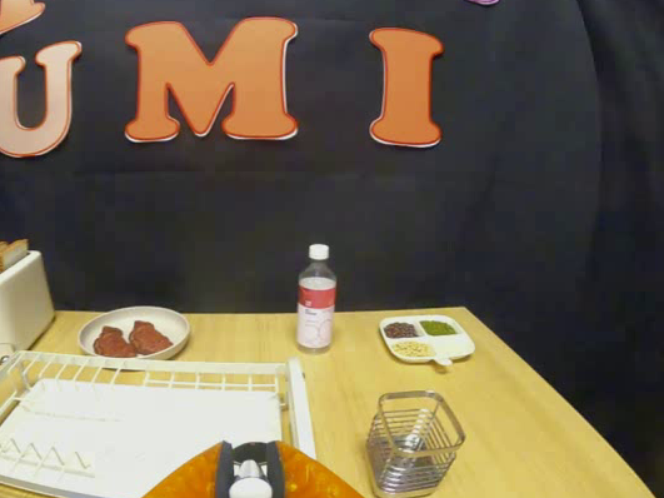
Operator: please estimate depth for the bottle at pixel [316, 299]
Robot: 23.5in
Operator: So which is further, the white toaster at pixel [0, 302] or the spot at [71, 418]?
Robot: the white toaster at pixel [0, 302]
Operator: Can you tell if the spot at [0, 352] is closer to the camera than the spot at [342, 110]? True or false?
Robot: true
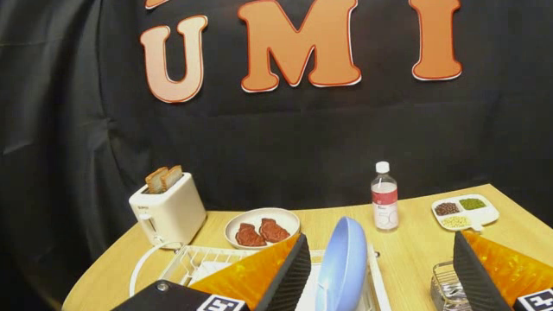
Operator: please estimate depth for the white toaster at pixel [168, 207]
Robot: 23.6in
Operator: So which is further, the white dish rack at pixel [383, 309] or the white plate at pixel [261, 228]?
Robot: the white plate
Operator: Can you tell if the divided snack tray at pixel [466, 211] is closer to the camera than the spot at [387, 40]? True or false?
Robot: true
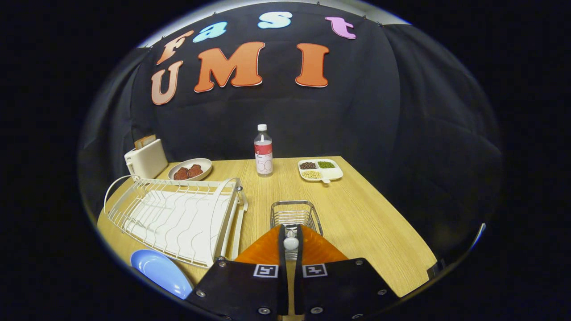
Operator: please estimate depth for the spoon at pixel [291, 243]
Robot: 4.1in
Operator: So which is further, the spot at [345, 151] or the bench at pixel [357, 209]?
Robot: the spot at [345, 151]
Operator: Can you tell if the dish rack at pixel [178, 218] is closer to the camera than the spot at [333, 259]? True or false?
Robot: false
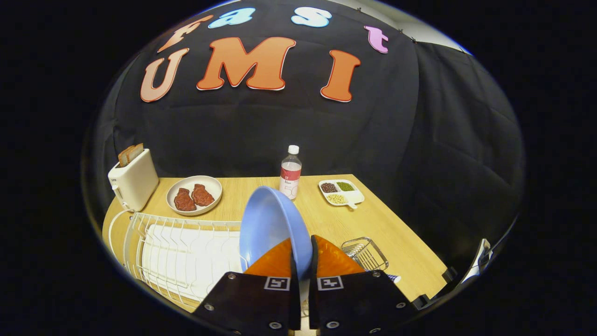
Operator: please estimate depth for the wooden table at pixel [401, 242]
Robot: 12.8in
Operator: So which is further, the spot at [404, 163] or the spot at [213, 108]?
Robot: the spot at [404, 163]
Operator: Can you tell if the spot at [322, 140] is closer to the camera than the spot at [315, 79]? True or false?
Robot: false
